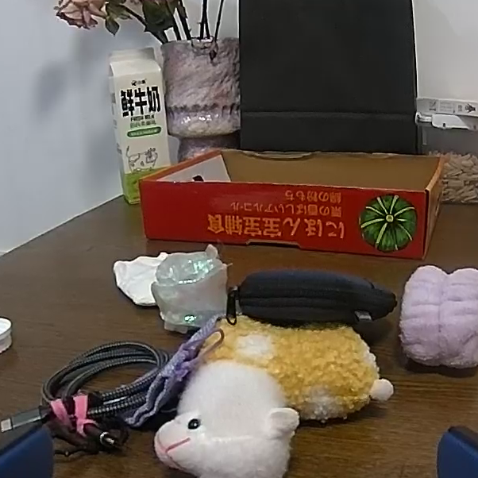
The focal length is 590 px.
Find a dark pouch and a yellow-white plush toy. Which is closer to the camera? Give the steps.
Dark pouch: pixel (310, 298), depth ≈ 32.3 cm
Yellow-white plush toy: pixel (270, 394), depth ≈ 28.2 cm
Comparison: 28.2 < 32.3
Closer to the camera: yellow-white plush toy
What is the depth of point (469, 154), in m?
0.77
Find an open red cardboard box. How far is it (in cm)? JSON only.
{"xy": [294, 215], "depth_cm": 60.7}
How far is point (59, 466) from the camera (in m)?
0.30
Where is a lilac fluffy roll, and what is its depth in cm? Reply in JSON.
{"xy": [445, 314], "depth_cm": 35.6}
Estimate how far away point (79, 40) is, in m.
0.99
